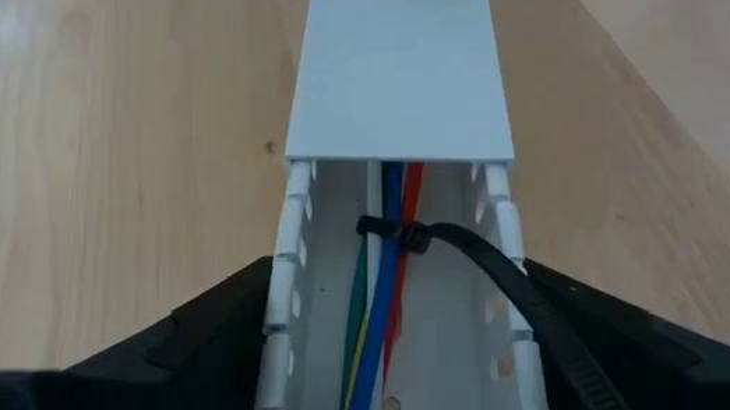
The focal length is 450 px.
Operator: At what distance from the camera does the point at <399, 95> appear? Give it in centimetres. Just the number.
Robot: 11.1
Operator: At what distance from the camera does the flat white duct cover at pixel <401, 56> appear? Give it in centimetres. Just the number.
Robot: 11.7
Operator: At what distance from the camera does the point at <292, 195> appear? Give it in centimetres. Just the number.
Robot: 10.1
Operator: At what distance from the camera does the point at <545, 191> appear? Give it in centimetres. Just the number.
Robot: 14.9
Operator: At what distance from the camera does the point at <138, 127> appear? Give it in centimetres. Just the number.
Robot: 17.1
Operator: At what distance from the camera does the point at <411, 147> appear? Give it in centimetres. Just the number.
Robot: 10.4
